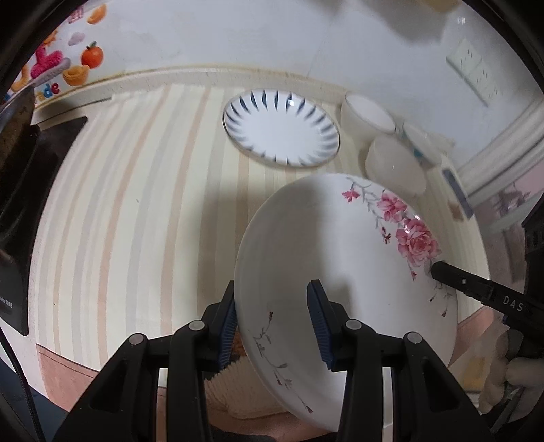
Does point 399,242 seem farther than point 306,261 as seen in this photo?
Yes

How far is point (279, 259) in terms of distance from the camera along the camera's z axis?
0.446 ft

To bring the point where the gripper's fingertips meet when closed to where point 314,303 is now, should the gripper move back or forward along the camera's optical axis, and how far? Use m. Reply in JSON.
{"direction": "back", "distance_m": 0.030}

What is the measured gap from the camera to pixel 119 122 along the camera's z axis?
0.25m

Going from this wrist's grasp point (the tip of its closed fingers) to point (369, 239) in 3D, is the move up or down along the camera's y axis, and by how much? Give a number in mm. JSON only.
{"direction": "up", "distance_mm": 26}

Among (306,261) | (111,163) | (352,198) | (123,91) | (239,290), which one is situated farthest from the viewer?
(123,91)

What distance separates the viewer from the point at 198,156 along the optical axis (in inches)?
9.95

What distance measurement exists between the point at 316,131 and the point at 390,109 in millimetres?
245

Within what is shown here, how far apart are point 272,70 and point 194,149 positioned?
0.732 feet

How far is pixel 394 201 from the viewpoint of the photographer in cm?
17.9

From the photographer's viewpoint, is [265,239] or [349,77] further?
[349,77]

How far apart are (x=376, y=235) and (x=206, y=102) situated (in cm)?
33.0

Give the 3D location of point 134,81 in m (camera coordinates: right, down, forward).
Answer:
(-0.268, -0.288, 0.256)

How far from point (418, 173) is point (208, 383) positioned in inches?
16.30

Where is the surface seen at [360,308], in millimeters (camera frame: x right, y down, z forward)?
(71, 65, 152)

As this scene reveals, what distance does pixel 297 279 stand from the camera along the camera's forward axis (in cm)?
14.2

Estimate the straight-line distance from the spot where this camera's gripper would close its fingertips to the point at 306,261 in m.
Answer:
0.03

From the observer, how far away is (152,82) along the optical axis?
0.892 feet

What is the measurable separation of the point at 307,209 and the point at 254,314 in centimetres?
8.5

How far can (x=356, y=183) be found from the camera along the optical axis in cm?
16.8

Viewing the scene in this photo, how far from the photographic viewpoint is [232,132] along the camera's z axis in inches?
10.40

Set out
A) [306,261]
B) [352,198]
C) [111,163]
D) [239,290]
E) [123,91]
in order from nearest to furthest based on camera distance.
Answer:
[239,290] → [306,261] → [352,198] → [111,163] → [123,91]

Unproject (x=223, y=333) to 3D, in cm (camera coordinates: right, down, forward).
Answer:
(-2.0, 4.2, 7.5)

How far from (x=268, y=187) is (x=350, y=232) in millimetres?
126

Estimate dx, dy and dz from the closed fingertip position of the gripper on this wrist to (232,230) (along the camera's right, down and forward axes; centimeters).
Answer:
(-4.6, -3.5, 9.7)

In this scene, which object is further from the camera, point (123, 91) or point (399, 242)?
point (123, 91)

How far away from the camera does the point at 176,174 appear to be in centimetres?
23.7
